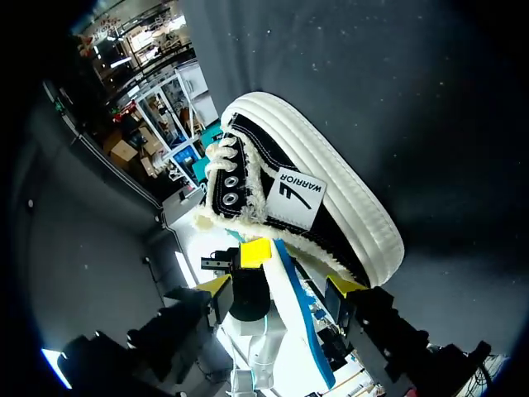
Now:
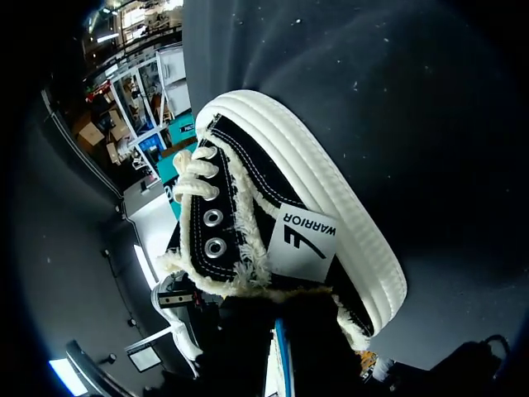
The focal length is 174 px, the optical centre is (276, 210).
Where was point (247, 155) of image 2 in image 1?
[257, 139]
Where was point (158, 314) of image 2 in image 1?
hidden
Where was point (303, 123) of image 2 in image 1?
[297, 110]
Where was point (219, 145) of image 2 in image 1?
[237, 135]
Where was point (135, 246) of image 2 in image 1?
[177, 253]
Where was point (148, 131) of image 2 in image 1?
[181, 144]
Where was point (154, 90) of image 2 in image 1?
[180, 105]
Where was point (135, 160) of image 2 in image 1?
[171, 172]
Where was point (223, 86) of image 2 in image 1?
[238, 92]
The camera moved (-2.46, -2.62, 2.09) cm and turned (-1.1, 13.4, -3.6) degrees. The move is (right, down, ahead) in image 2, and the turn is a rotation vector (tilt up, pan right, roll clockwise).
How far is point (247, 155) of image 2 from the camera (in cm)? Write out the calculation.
Match in image 1: (257, 139)
Lens distortion: small
Corrected for the turn = (257, 139) rotated by (1.1, -13.4, 3.6) degrees = (219, 129)
Parallax in x = 219 - 247 = -28 px
Pixels from centre = 219 - 276 = -57 px
Depth = (focal length · move right - pixels from centre · move ahead) / parallax = (174 · (-2.46) - (-57) · 2.09) / (-28) = (-428.04 - (-119.13)) / (-28) = -308.91 / (-28) = 11.0 cm
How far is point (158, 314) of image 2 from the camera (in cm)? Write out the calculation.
Match in image 1: hidden, so can't triangulate
Depth ≈ 236.3 cm
